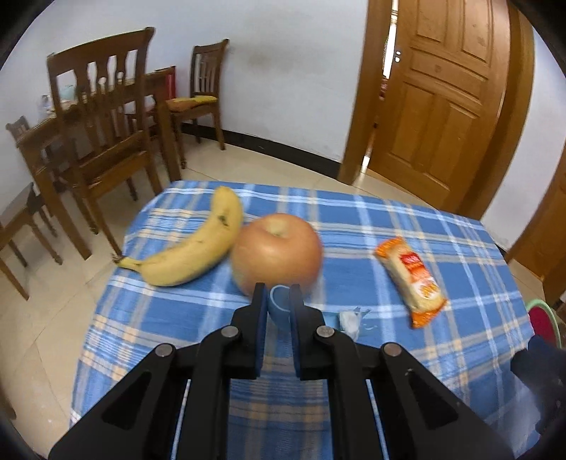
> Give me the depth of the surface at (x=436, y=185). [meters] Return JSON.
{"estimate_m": 1.20}
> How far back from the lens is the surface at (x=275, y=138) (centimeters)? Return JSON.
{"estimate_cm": 147}
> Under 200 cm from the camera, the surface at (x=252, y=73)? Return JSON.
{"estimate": true}
